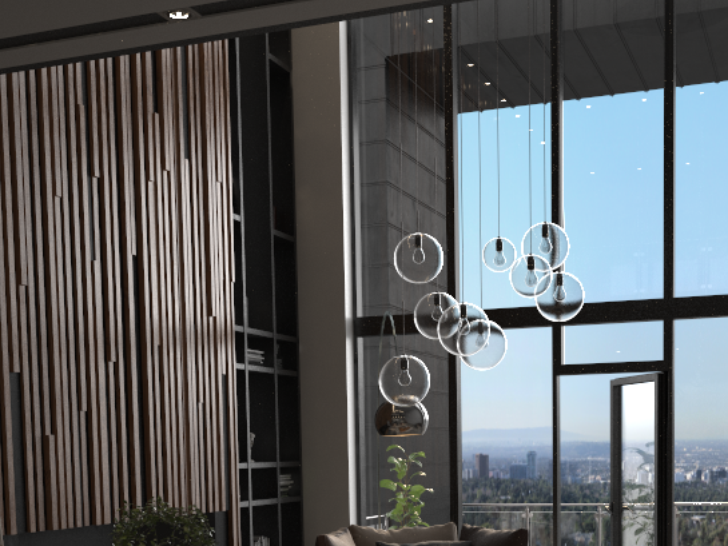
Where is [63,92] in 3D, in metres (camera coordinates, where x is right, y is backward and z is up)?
(-1.65, -6.87, 0.95)

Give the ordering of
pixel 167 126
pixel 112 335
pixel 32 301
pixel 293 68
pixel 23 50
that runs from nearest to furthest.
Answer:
1. pixel 23 50
2. pixel 32 301
3. pixel 112 335
4. pixel 167 126
5. pixel 293 68

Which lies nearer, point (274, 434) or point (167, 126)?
point (167, 126)

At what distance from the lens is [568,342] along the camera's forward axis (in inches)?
368

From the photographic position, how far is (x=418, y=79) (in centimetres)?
1010

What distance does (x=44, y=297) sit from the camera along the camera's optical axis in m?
6.49

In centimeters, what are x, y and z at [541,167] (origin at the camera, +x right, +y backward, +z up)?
(140, -962, 80)

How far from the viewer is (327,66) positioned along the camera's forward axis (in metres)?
10.1

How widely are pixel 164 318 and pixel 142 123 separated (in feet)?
3.83

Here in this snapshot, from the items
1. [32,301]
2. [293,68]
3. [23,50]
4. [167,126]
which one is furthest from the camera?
[293,68]

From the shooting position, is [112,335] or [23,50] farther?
[112,335]

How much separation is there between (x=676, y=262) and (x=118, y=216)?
14.0 feet

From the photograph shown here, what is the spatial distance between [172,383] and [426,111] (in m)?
3.59

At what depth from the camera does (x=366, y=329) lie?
987cm

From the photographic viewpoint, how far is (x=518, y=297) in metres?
9.54

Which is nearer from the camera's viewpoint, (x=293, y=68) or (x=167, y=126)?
(x=167, y=126)

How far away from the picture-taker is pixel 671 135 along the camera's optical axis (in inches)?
361

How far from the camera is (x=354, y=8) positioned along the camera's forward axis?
3.58 m

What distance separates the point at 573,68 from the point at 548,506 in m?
3.39

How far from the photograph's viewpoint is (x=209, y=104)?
8.44m

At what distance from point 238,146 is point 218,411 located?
7.00ft

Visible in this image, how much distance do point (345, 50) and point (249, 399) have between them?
296cm

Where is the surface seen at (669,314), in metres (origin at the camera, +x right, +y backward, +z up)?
(2.31, -8.99, -0.31)
